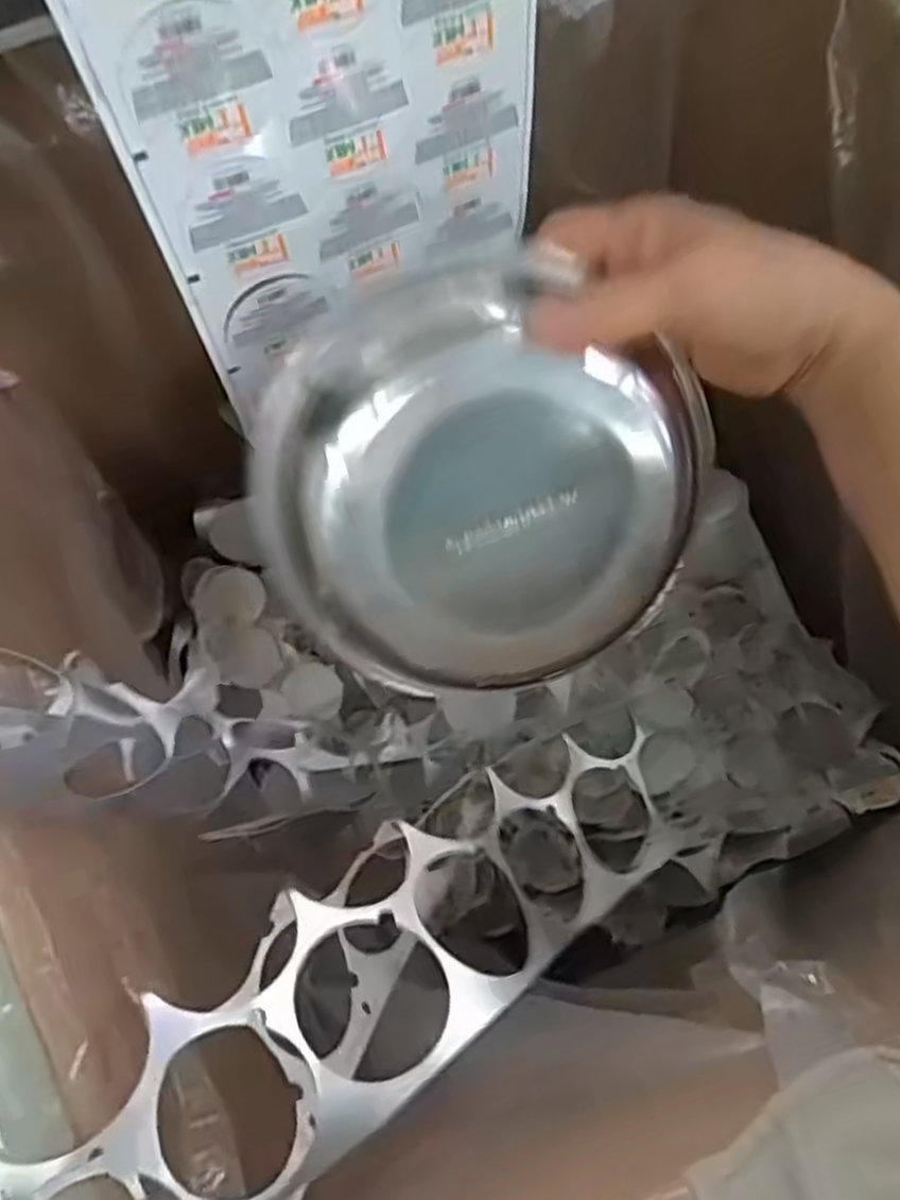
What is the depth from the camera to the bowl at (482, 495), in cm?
36.2
